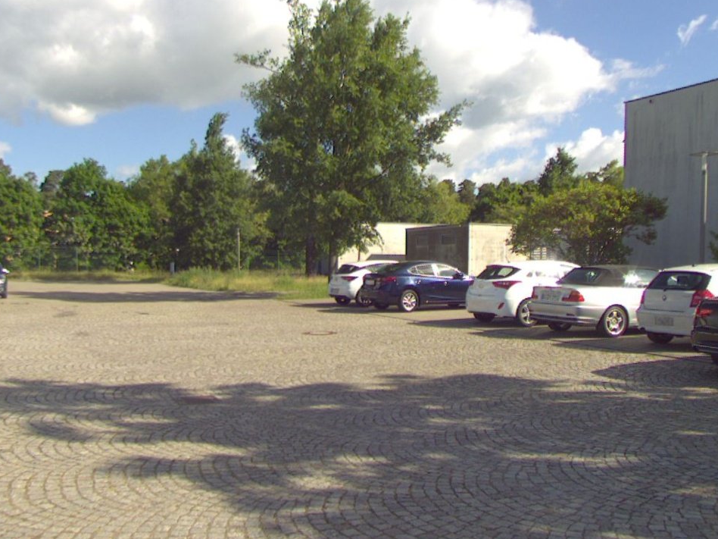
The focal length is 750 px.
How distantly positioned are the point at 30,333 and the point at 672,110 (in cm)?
2562

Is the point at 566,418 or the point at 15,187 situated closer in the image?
the point at 566,418

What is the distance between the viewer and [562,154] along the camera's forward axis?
261 ft

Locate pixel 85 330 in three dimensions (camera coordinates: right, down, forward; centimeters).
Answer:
(-635, 135, 1696)

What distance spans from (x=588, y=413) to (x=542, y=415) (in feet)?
1.57

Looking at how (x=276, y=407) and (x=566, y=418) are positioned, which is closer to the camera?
(x=566, y=418)

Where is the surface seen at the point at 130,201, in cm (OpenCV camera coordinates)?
(-2301, -663, 7425)

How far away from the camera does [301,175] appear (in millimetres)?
28179

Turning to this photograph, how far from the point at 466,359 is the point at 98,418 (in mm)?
6348

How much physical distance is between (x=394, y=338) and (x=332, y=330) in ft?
7.52

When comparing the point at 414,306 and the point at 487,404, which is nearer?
the point at 487,404

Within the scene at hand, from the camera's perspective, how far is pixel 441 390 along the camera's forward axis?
960cm

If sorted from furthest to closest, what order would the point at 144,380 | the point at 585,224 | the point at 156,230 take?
1. the point at 156,230
2. the point at 585,224
3. the point at 144,380

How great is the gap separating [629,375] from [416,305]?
551 inches

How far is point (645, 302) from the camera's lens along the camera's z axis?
1376 centimetres

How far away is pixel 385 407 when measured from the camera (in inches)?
339

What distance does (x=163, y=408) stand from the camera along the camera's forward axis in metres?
8.50

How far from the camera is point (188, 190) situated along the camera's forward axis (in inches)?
2494

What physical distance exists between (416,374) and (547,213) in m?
18.7

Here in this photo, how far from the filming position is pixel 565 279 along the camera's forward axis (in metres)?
16.2

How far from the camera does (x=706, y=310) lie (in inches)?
421

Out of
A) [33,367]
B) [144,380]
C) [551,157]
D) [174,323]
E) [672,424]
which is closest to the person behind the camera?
[672,424]

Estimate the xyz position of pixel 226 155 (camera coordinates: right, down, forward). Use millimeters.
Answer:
(-11087, -9108, 62378)
